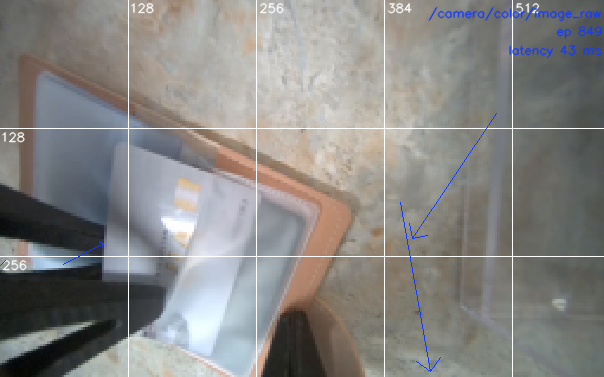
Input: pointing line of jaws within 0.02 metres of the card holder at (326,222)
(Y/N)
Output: N
